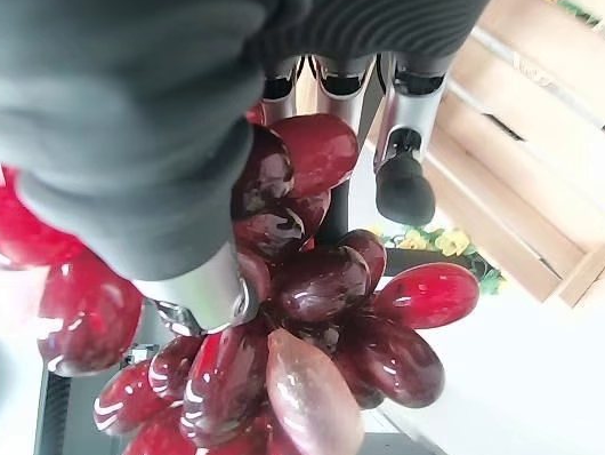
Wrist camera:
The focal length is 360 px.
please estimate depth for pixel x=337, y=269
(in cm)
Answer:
The depth is 11.4cm.
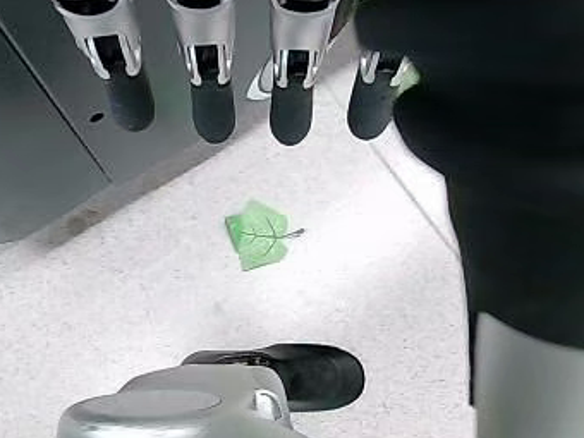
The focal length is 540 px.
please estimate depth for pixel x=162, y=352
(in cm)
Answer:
The depth is 56.0cm.
